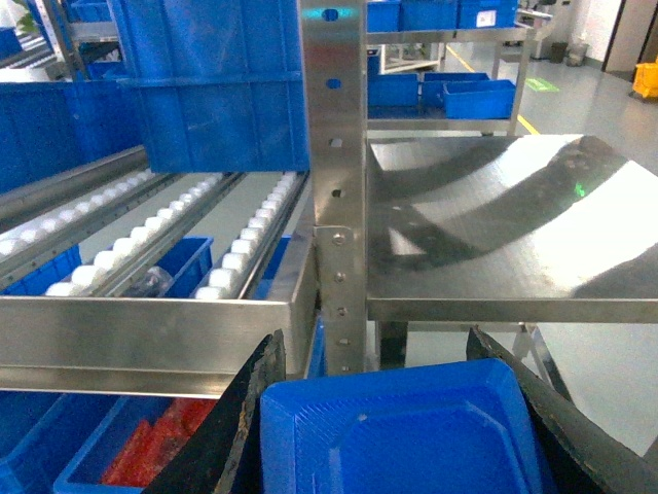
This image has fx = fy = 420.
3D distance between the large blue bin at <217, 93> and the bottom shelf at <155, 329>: 51.8 centimeters
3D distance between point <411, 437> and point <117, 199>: 73.9 centimeters
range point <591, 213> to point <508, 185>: 15.3 centimeters
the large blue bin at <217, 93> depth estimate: 70.9 centimeters
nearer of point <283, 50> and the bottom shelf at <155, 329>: The bottom shelf at <155, 329>
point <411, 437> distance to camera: 6.2 centimeters
